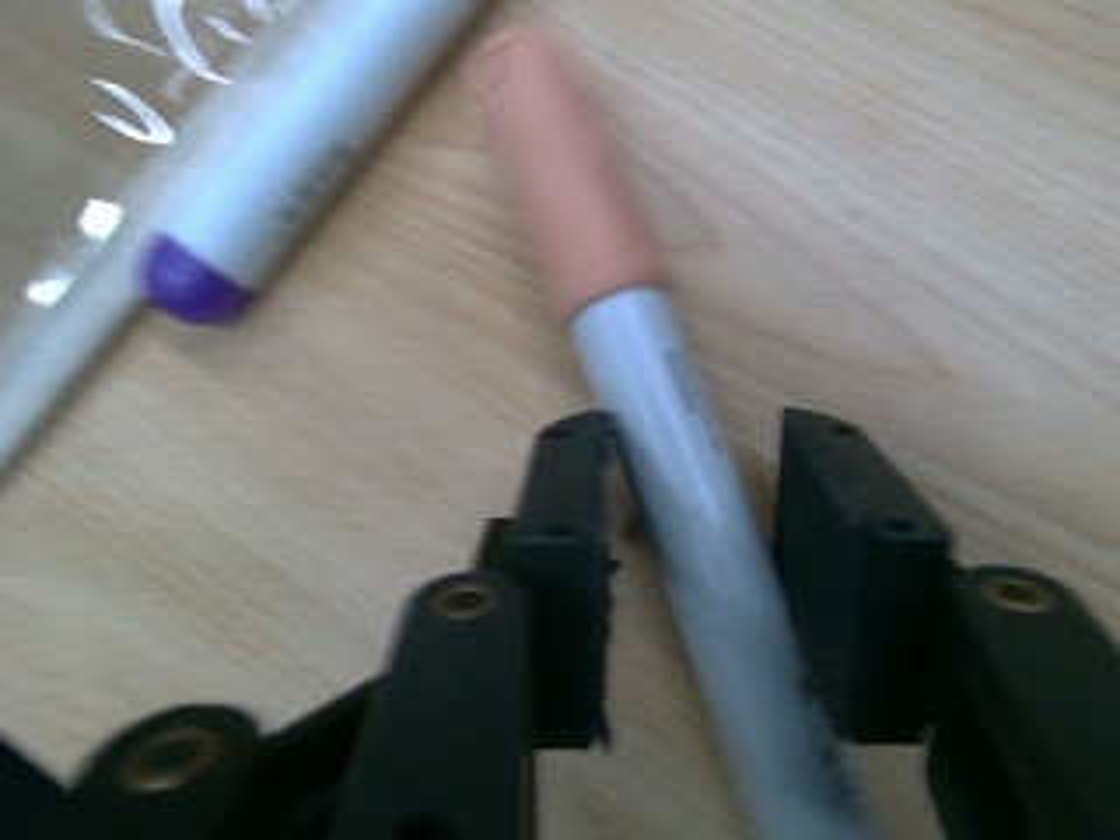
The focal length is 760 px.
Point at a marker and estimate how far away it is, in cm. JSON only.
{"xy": [586, 225], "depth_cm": 11.4}
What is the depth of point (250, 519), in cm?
11.6
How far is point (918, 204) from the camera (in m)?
0.119
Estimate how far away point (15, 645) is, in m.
0.114
